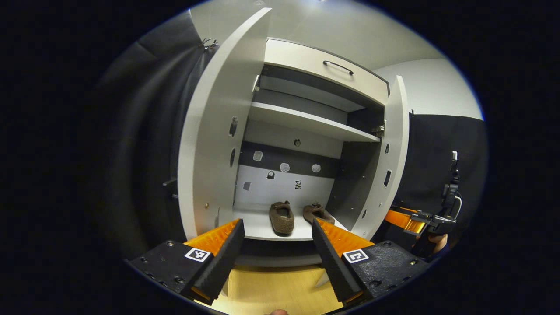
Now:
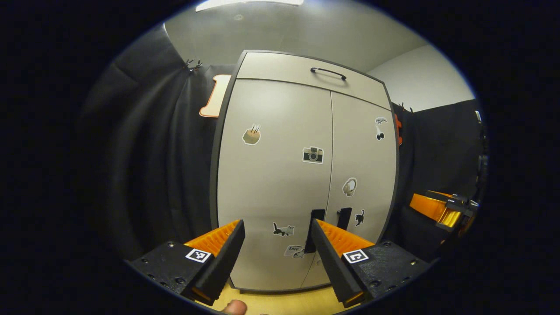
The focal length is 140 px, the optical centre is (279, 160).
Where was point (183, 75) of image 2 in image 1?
[199, 52]
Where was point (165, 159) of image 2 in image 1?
[169, 131]
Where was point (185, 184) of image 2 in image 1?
hidden
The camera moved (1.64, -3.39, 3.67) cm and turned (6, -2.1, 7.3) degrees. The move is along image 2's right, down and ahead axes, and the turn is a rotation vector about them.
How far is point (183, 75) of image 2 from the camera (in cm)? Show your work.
In image 1: (199, 52)
Lens distortion: too large to triangulate
Estimated depth ≈ 55.9 cm
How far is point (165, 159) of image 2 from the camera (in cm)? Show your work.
In image 1: (169, 131)
Lens distortion: too large to triangulate
Estimated depth ≈ 53.6 cm
